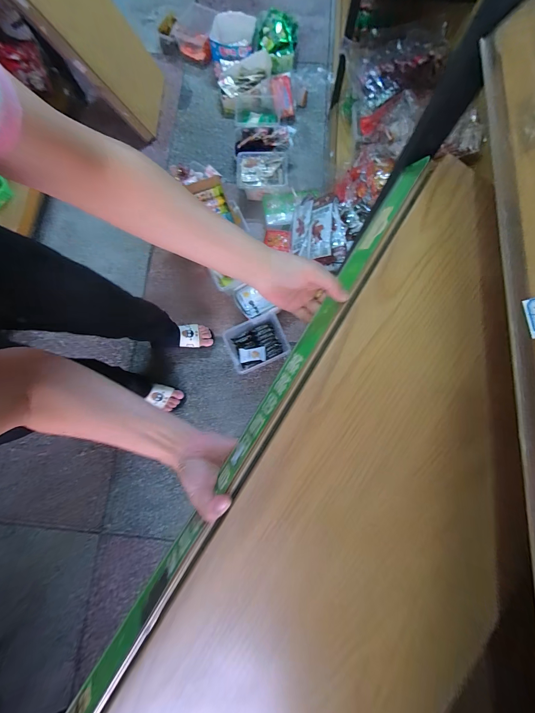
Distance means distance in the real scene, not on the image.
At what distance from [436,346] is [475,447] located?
0.130 metres

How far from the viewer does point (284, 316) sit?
106.8cm

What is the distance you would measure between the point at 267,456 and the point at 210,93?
1.520 meters

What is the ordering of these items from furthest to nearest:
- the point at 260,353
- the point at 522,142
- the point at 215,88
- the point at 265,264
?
the point at 215,88 > the point at 260,353 > the point at 265,264 > the point at 522,142

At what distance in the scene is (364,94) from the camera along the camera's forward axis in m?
0.690

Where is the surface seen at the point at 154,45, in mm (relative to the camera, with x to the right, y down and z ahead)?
(-499, -1386, 1100)

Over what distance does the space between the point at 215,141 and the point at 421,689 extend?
1.541 metres

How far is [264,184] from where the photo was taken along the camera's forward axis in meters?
0.993

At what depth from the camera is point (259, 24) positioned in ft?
3.271

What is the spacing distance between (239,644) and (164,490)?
762mm

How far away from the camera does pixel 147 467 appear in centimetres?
102.1

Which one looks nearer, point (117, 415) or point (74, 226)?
point (117, 415)

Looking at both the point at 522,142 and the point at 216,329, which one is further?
the point at 216,329

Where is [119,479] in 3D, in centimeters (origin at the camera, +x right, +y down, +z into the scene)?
(-51.7, 41.9, 102.9)

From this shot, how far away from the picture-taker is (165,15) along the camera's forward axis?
1083 mm

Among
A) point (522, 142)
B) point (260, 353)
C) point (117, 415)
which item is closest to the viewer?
point (522, 142)

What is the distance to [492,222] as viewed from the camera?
0.998 ft

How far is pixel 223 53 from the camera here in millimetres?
1020

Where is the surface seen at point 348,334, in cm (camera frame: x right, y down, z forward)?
(9.2, -2.8, 30.9)

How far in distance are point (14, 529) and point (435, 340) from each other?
1.457 m

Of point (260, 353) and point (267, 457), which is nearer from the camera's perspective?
point (267, 457)

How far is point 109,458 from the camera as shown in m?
1.036

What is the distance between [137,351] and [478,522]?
105.8cm
